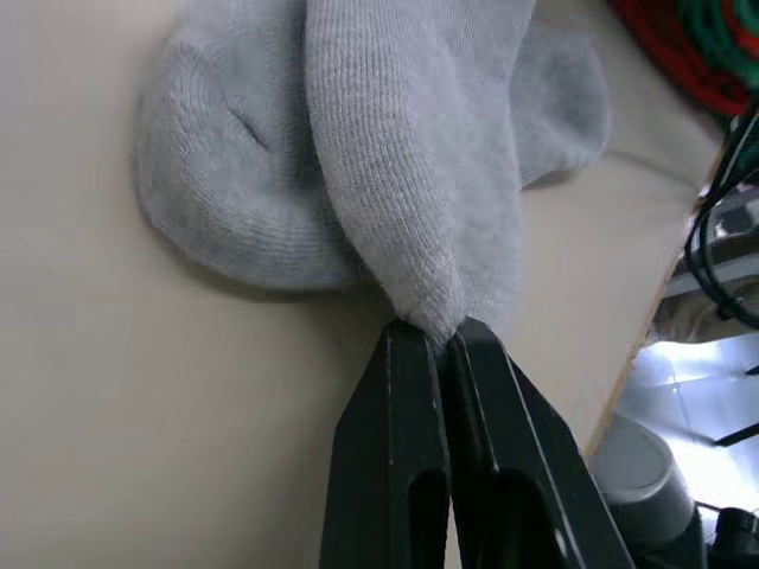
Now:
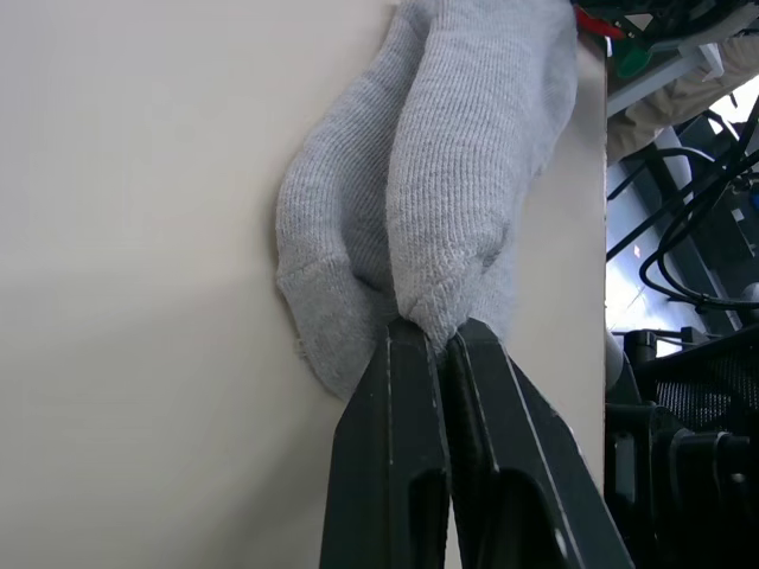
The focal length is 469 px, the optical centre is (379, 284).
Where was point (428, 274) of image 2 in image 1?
moved
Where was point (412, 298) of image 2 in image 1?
moved
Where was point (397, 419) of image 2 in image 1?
on the gripper
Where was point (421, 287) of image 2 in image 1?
moved
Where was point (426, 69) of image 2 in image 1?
out of view
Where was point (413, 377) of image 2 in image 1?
on the gripper
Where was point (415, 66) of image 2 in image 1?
out of view
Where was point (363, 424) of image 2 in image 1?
on the gripper
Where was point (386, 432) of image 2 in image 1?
on the gripper
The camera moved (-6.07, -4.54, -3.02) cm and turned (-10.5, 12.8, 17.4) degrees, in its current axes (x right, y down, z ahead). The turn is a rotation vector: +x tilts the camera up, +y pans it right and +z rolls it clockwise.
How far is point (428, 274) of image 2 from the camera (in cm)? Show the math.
In image 1: it moved, so can't triangulate
Estimated depth ~ 8.3 cm
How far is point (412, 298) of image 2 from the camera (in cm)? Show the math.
In image 1: it moved, so can't triangulate
Estimated depth ~ 8.3 cm
